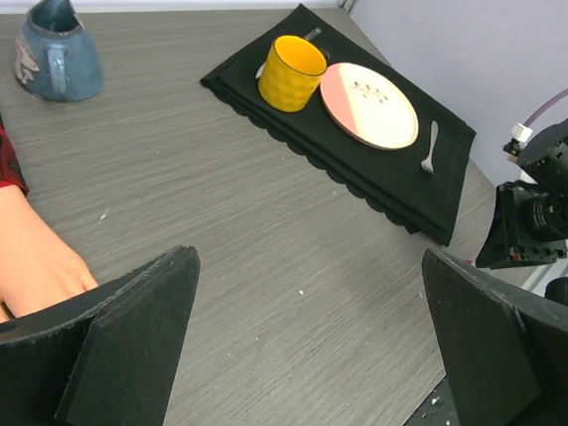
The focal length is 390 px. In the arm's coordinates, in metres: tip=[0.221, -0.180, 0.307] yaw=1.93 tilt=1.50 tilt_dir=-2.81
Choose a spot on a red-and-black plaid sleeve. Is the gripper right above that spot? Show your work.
Red-and-black plaid sleeve: at (10, 167)
Spot straight below the gripper: (186, 390)
Offset right in the image: about -0.203 m
Offset up in the image: about 0.174 m
Image right, in the arm's axes = (cos(yaw), sin(yaw)) = (cos(1.93), sin(1.93)) = (-0.352, 0.936)
Image up, in the arm's axes = (-sin(yaw), cos(yaw)) = (-0.936, -0.352)
Move = offset right * image right + offset up * image up = -0.203 * (-0.352, 0.936) + 0.174 * (-0.936, -0.352) = (-0.091, -0.251) m
Target = tip + move = (0.221, -0.180) + (-0.091, -0.251) = (0.130, -0.431) m
Length of the move = sqrt((-0.091)^2 + (-0.251)^2) = 0.267 m
Lined up (within 0.02 m)? 0.267 >= 0.02, so no
